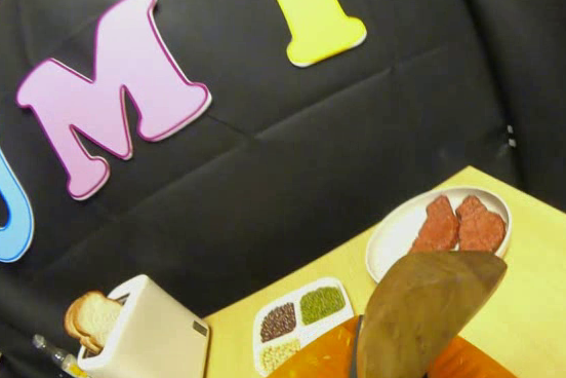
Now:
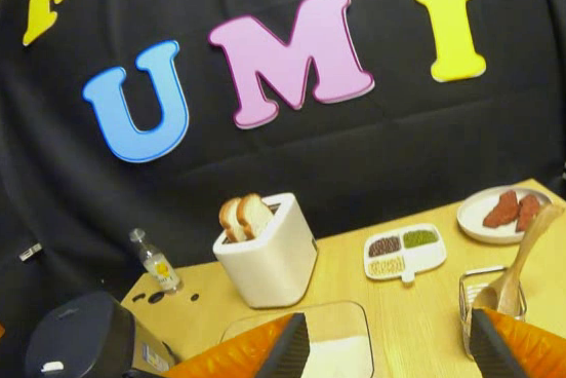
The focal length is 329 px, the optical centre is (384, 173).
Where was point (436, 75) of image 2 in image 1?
[296, 59]
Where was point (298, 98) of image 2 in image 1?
[125, 144]
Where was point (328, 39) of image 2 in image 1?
[138, 56]
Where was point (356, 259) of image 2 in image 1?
[247, 345]
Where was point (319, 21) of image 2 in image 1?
[122, 36]
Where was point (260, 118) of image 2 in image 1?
[93, 183]
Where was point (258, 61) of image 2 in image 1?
[68, 111]
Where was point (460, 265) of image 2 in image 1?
hidden
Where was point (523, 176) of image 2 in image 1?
[457, 162]
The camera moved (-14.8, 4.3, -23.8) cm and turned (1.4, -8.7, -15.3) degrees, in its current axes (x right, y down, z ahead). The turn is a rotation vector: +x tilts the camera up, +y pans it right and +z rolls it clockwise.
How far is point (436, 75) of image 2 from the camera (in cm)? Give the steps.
Match in image 1: (296, 59)
Lens distortion: too large to triangulate
Depth by eye: about 80.8 cm
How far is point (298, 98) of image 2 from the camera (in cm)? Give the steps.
Match in image 1: (125, 144)
Lens distortion: too large to triangulate
Depth by eye: about 74.6 cm
